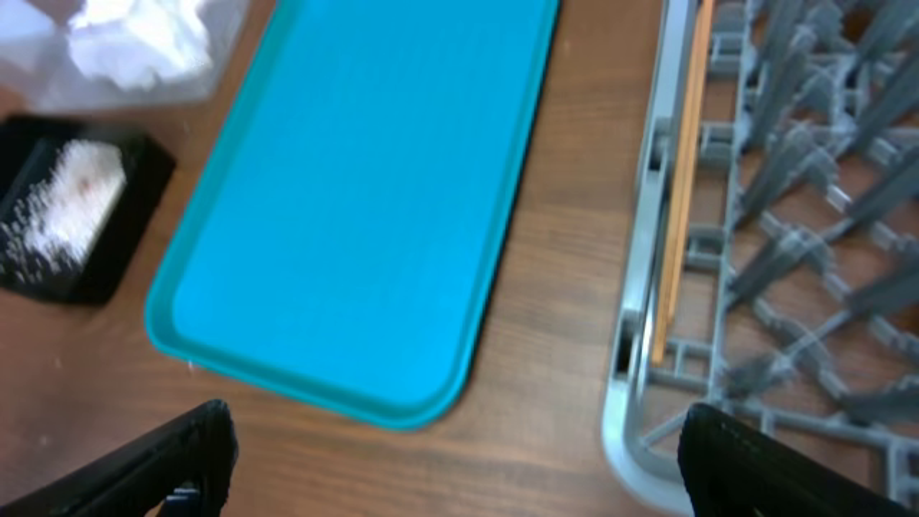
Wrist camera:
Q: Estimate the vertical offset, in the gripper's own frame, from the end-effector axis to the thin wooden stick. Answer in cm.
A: Offset is 1.2 cm up.
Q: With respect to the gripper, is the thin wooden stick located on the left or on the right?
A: I'd say right.
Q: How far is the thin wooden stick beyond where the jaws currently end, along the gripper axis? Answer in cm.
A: Approximately 21.7 cm.
